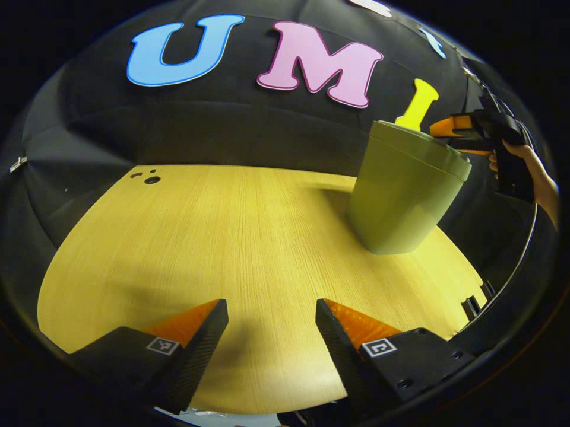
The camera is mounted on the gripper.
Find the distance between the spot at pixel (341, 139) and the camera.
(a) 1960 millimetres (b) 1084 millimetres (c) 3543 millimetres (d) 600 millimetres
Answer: d
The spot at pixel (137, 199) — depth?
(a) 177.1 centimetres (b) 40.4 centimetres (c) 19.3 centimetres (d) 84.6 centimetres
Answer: b
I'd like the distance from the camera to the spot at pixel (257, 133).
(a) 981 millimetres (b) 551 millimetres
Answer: b
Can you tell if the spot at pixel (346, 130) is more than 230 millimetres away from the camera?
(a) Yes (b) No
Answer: a
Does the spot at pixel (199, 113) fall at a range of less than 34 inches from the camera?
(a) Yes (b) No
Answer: a
